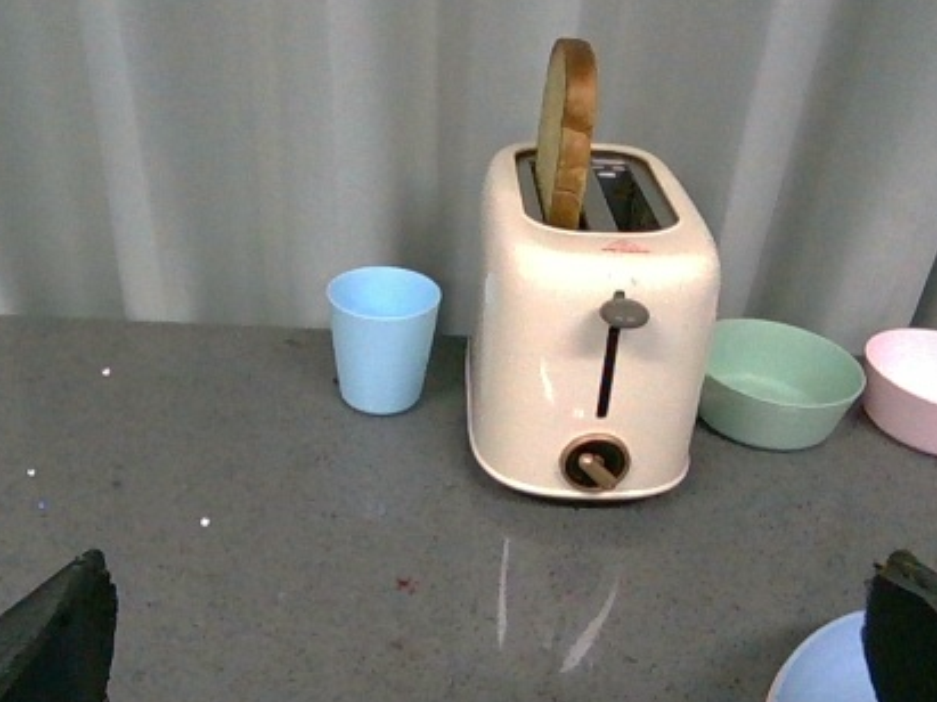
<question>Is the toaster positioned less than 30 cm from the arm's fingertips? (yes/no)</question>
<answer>no</answer>
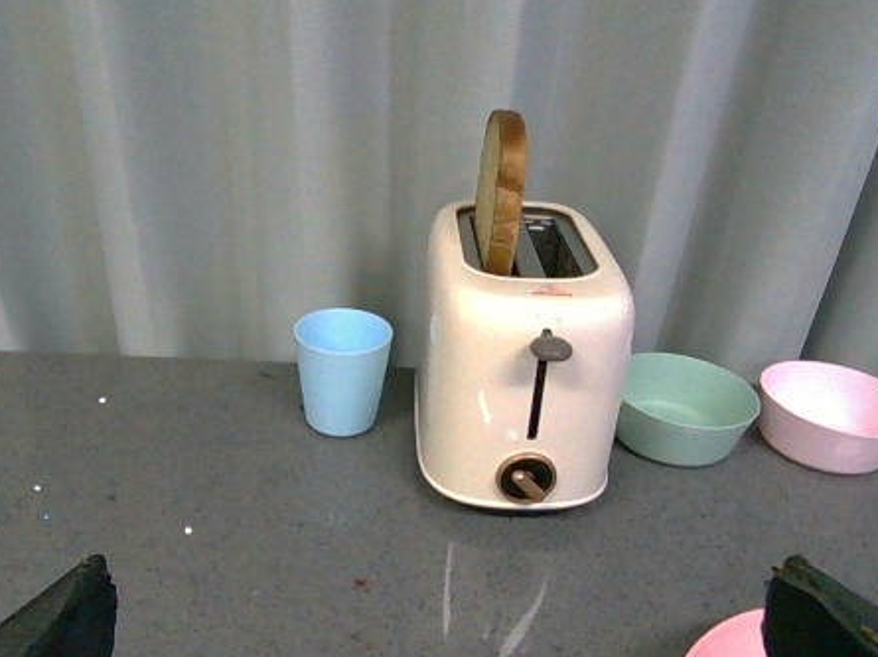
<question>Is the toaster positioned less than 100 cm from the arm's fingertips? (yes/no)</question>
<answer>yes</answer>
